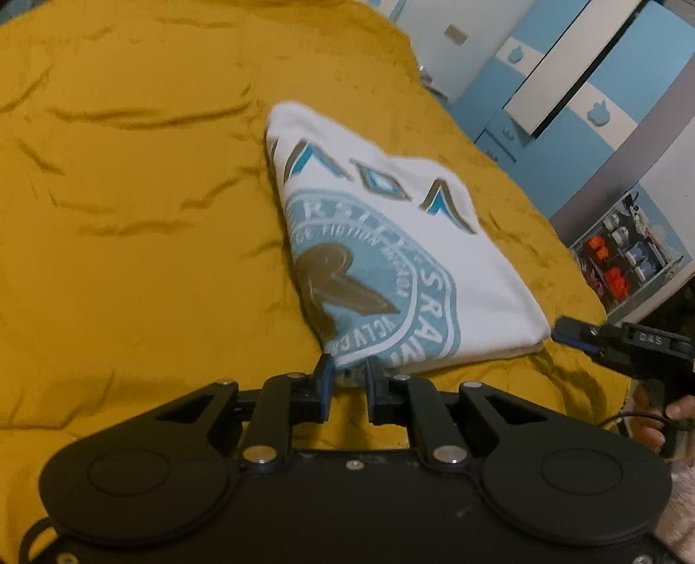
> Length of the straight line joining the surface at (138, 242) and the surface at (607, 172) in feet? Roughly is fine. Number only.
6
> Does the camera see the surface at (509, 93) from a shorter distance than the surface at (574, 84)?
no
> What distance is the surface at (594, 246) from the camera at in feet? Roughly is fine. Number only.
5
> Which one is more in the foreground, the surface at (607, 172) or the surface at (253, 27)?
surface at (253, 27)
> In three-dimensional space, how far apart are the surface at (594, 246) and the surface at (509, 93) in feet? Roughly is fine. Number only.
4
